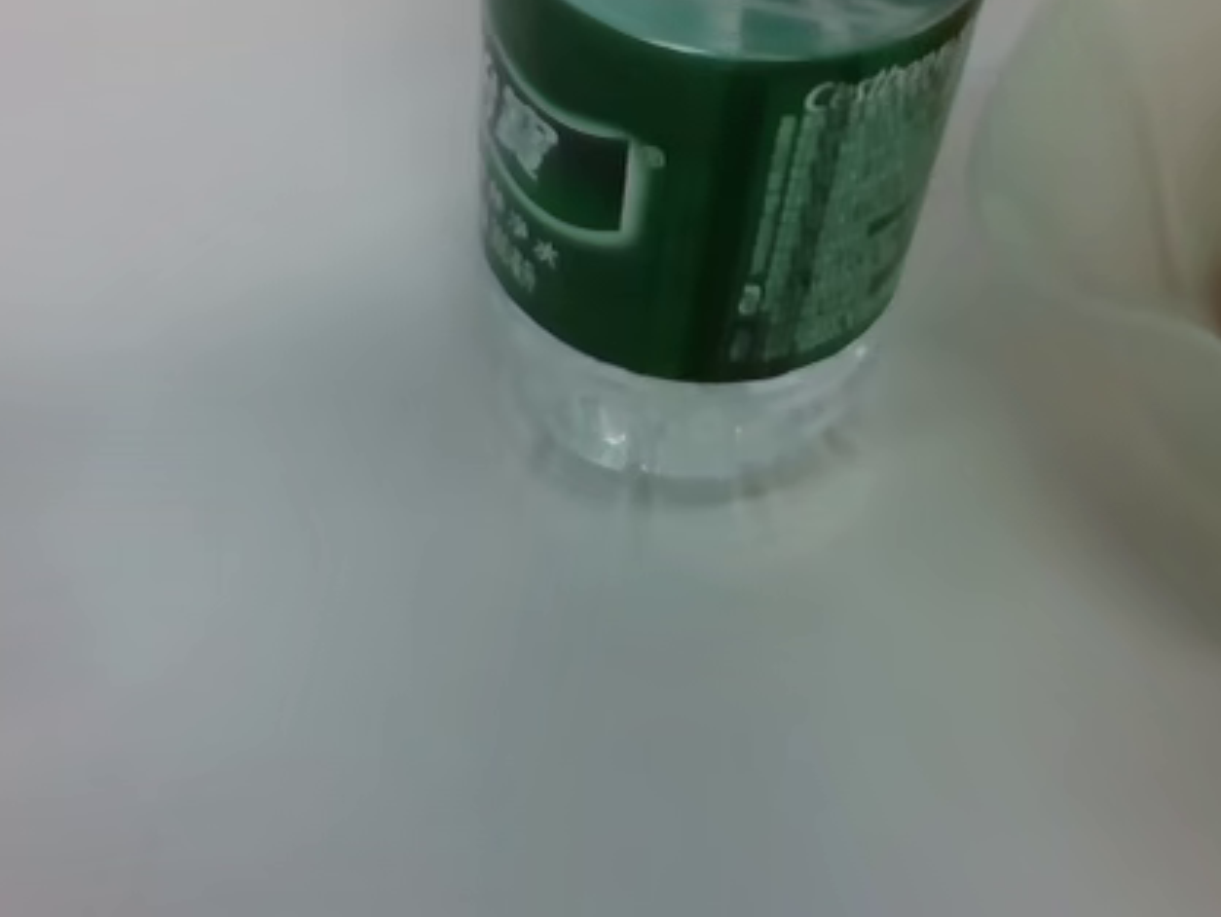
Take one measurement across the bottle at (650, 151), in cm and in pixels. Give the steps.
Real size ≈ 5.7 cm
Endpoints: (477, 150), (935, 155)
Size in pixels = √((935 - 477)² + (155 - 150)²) = 458 px
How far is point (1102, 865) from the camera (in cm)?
22.5
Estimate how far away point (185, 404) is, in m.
0.255
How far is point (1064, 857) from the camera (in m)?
0.226
